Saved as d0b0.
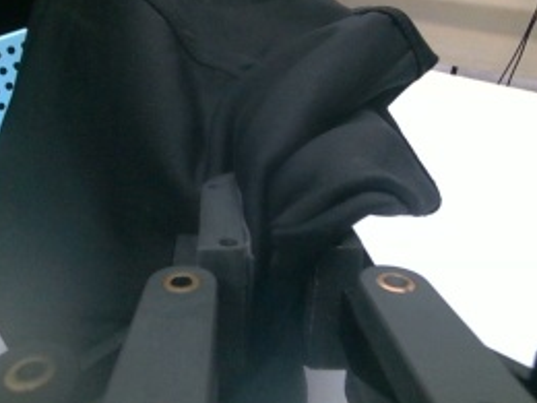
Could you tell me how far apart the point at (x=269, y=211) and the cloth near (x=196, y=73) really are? 79 mm
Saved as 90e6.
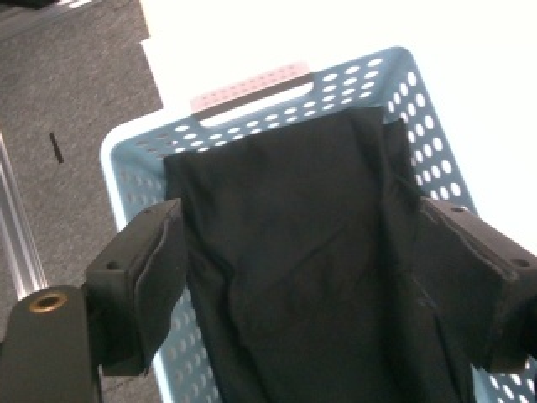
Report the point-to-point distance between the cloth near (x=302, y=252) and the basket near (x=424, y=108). 130 mm
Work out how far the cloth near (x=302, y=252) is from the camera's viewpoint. 276 mm
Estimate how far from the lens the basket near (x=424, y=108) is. 225 mm
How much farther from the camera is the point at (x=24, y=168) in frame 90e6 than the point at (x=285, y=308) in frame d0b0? 901 mm
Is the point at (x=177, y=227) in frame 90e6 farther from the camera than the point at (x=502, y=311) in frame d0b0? no
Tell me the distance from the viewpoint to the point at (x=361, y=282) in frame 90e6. 277 mm
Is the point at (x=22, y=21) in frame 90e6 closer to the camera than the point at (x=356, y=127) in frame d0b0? no
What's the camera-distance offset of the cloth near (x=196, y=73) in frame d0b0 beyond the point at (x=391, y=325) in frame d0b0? 90 mm
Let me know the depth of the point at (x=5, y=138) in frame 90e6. 1006 mm
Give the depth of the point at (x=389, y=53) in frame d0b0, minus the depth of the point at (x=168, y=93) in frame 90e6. -206 mm
